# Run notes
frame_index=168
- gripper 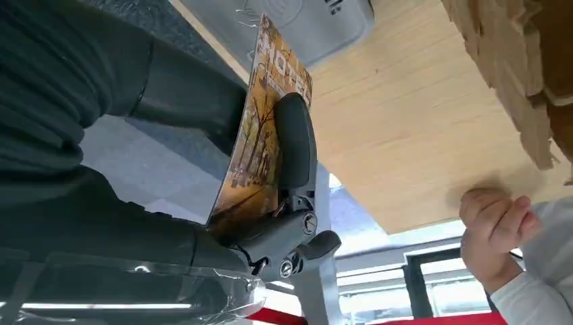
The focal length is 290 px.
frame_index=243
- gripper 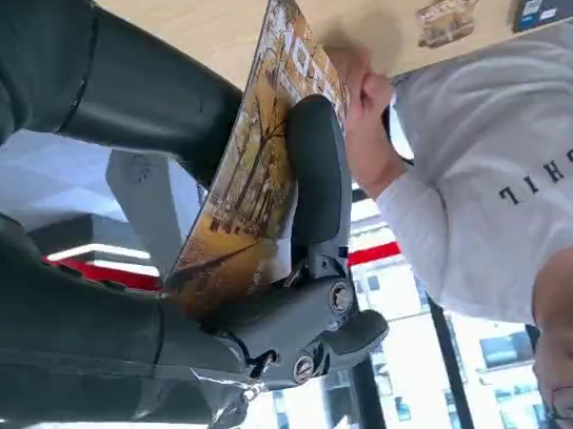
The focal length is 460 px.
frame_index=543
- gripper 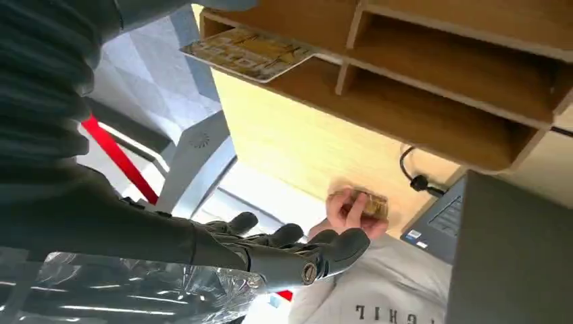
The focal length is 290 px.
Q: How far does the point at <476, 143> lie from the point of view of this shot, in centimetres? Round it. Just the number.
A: 15
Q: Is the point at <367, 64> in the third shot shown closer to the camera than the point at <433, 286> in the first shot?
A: Yes
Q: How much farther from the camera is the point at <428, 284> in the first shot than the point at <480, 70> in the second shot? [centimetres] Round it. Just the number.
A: 241
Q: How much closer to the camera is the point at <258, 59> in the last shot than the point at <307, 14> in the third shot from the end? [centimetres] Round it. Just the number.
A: 4
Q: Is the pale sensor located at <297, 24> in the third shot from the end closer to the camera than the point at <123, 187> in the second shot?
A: Yes
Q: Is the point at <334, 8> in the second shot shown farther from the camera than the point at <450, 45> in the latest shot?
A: Yes
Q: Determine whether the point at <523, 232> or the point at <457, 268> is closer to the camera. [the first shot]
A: point at <523, 232>
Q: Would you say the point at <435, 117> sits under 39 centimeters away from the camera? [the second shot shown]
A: No
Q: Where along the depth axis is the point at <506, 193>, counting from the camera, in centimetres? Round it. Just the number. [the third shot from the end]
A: 43
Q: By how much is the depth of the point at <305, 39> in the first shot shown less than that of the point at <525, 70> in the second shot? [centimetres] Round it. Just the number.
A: 49
